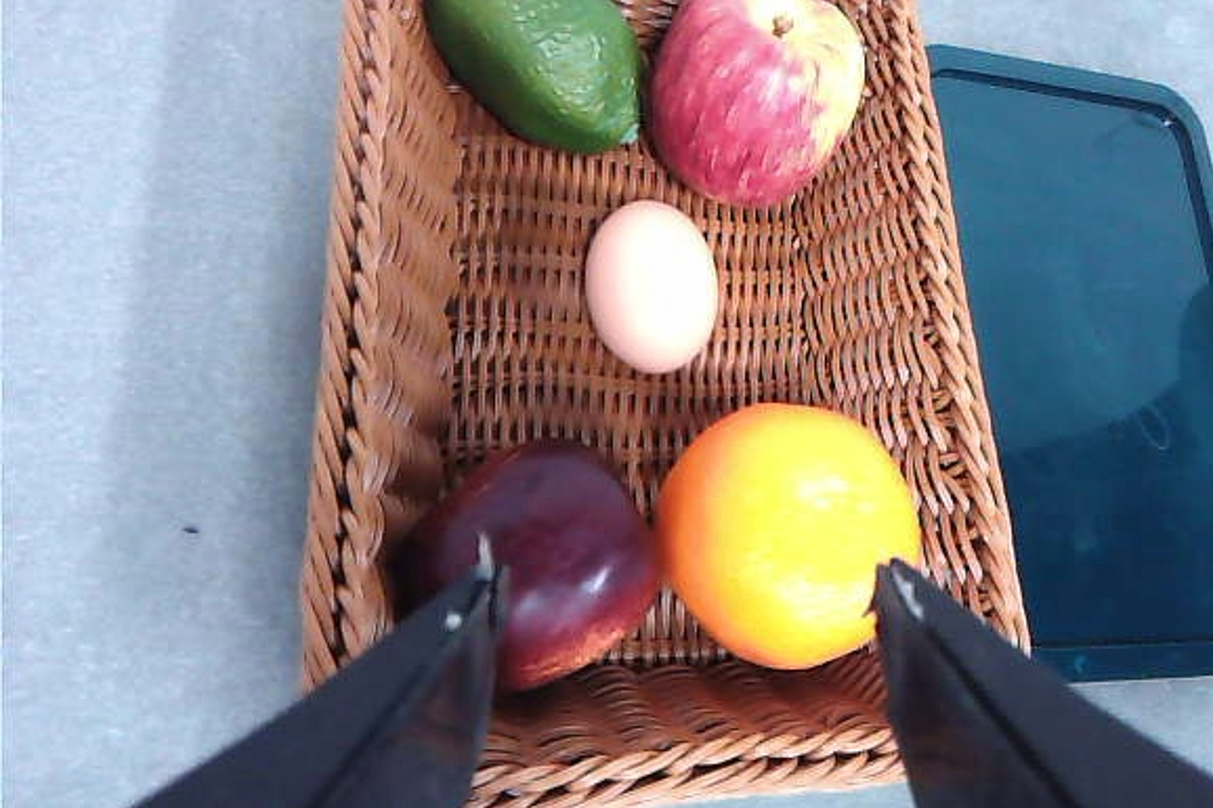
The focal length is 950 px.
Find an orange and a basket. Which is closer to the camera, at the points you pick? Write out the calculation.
Orange: at (785, 504), depth ≈ 26.2 cm
Basket: at (464, 351), depth ≈ 31.1 cm
Comparison: 26.2 < 31.1
Closer to the camera: orange
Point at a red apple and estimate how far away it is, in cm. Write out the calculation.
Position in the image: (758, 70)
Edges: (661, 44), (843, 135)
Size in the image = √((843 - 661)² + (135 - 44)²) = 203 px
Physical size ≈ 6.8 cm
Depth = focal length × physical size / size in the image = 950 × 6.8 / 203 = 31.8 cm
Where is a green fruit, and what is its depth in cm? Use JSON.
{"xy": [529, 32], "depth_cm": 30.0}
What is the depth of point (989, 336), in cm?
39.1
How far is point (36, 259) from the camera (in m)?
0.291
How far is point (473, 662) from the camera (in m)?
0.108
